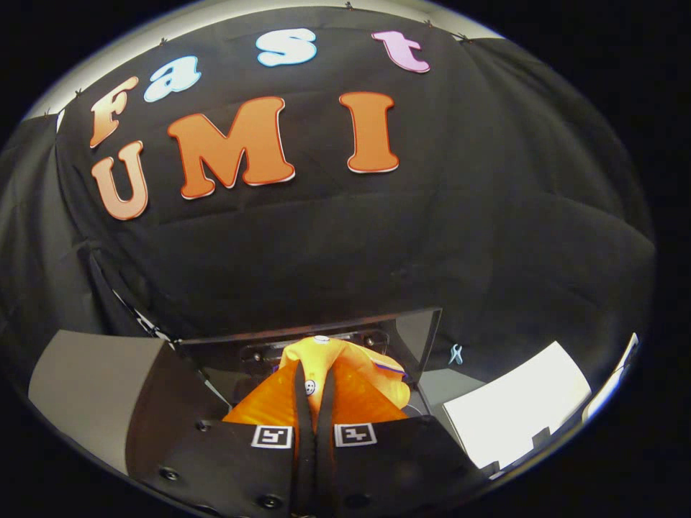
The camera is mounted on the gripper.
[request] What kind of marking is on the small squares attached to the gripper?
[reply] They carry blocky black and white patterns, like printed tracking markers.
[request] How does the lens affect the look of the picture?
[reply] It looks like a wide fisheye view, with a curved, distorted scene and black corners.
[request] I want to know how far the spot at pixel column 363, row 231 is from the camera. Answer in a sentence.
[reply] From the viewpoint of this photo, the spot at pixel column 363, row 231 is 773 mm away.
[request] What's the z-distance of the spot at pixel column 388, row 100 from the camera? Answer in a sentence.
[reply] The camera is separated from the spot at pixel column 388, row 100 by 561 mm.
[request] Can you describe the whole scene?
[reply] A gripper with orange fingers is at the bottom of the view, with a bunched yellow-orange cloth item at its fingers. Behind it hangs a dark, wrinkled curtain with large colourful letters reading "Fast UMI". Pale panels are visible at the lower left and lower right.
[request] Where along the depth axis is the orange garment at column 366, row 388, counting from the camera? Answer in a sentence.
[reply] In camera coordinates, the orange garment at column 366, row 388 has a depth of 103 mm.
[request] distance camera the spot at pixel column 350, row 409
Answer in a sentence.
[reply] The distance from the camera to the spot at pixel column 350, row 409 is 84 mm.
